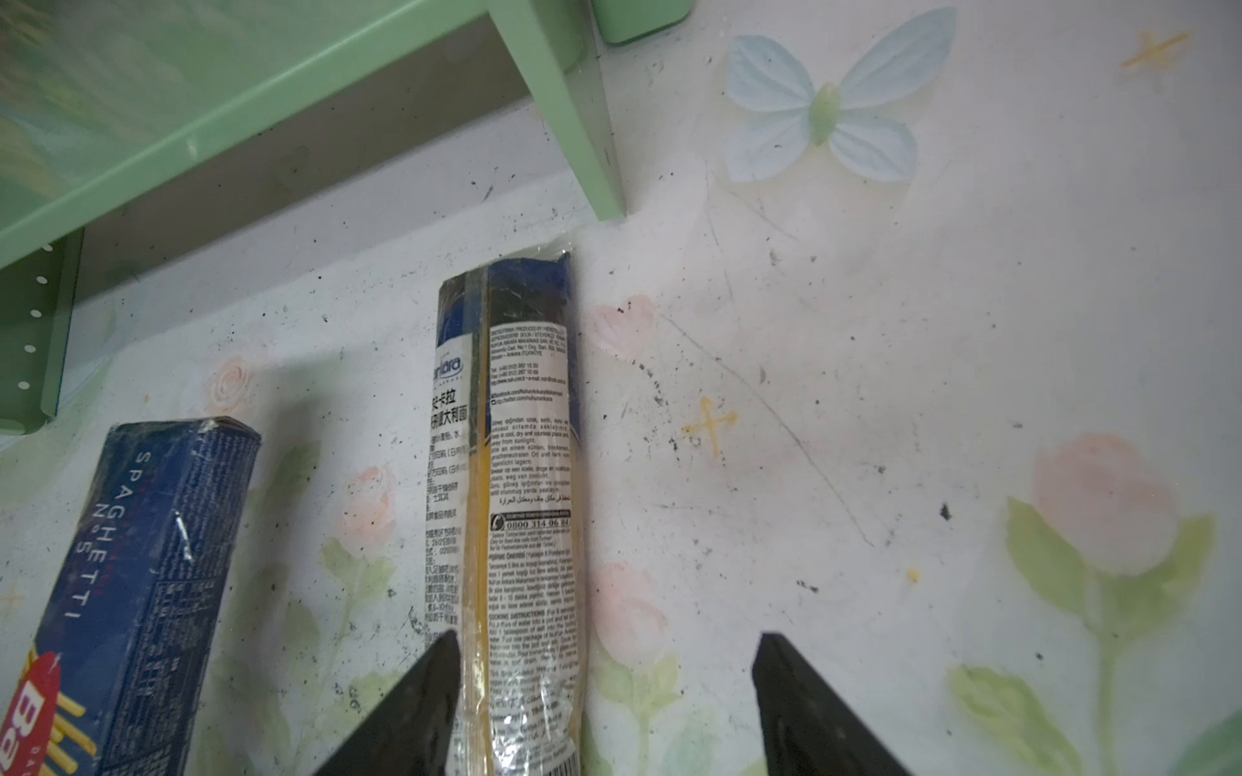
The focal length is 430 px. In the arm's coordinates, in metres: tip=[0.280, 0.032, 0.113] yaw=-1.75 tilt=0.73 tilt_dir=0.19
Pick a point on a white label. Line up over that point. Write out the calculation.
White label: pixel (517, 504)
Where the gripper would land: (684, 578)
Gap right in the image ~ -0.065 m
Gap up in the image ~ 0.029 m
Image right, in the arm's axes = (cos(yaw), sin(yaw)) = (cos(-1.75), sin(-1.75)) = (-0.178, -0.984)
Image up, in the arm's axes = (-sin(yaw), cos(yaw)) = (0.984, -0.178)
Move = gap right * image right + gap up * image up = -0.065 * (-0.178, -0.984) + 0.029 * (0.984, -0.178) = (0.040, 0.059) m
Goal = tip + move = (0.280, 0.032) + (0.040, 0.059) = (0.320, 0.091) m
Distance to move = sqrt(0.040**2 + 0.059**2) = 0.071 m
Already lined up (within 0.02 m)? 0.071 >= 0.02, so no
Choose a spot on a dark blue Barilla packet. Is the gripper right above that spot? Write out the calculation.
Dark blue Barilla packet: pixel (134, 592)
Where the gripper would land: (684, 578)
Gap right in the image ~ -0.229 m
Gap up in the image ~ -0.008 m
Image right, in the arm's axes = (cos(yaw), sin(yaw)) = (cos(-1.75), sin(-1.75)) = (-0.178, -0.984)
Image up, in the arm's axes = (-sin(yaw), cos(yaw)) = (0.984, -0.178)
Move = gap right * image right + gap up * image up = -0.229 * (-0.178, -0.984) + (-0.008) * (0.984, -0.178) = (0.033, 0.227) m
Goal = tip + move = (0.280, 0.032) + (0.033, 0.227) = (0.313, 0.259) m
Distance to move = sqrt(0.033**2 + 0.227**2) = 0.229 m
Lined up (within 0.02 m)? 0.229 >= 0.02, so no
